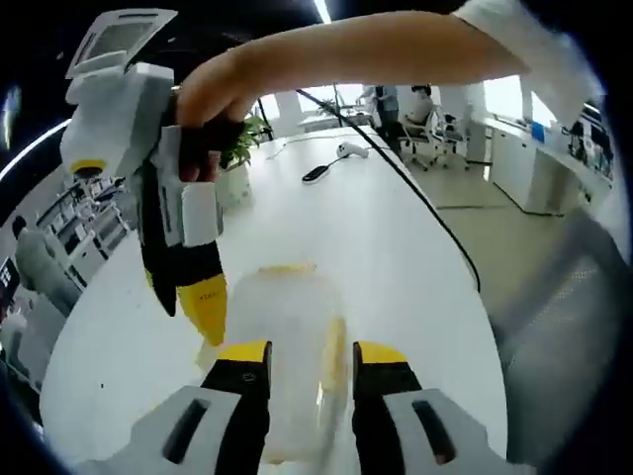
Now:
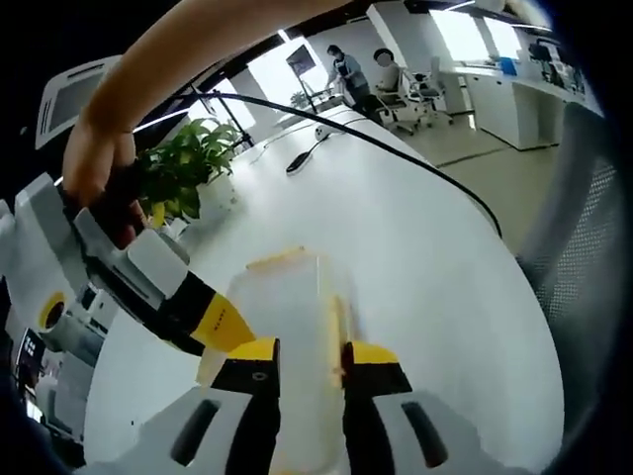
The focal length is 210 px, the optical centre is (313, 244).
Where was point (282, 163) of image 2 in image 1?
[299, 169]
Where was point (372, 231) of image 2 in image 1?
[370, 262]
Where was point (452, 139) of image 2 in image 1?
[463, 184]
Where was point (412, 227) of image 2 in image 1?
[406, 268]
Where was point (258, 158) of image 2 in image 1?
[276, 156]
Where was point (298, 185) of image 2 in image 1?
[311, 197]
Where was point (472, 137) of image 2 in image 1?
[482, 188]
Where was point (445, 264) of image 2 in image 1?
[425, 307]
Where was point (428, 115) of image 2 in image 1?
[447, 156]
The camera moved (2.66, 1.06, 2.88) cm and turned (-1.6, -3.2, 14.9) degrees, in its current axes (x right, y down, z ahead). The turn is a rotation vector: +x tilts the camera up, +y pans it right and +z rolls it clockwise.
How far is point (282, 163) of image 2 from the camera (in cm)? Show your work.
In image 1: (299, 169)
Lens distortion: small
Corrected for the turn = (299, 169) rotated by (1.6, 3.2, -14.9) degrees = (291, 167)
Disparity in x = 291 - 282 = 9 px, too small to triangulate
Estimated depth ≈ 70.7 cm
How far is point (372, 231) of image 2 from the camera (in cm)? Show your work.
In image 1: (370, 262)
Lens distortion: small
Corrected for the turn = (370, 262) rotated by (1.6, 3.2, -14.9) degrees = (385, 239)
Disparity in x = 385 - 372 = 13 px
Pixels from centre = 385 - 313 = 72 px
Depth = (focal length * move right - pixels from centre * move ahead) / disparity = (210 * 2.66 - 72 * 2.88) / 13 = (558.6 - 207.36) / 13 = 351.24 / 13 = 27.0 cm
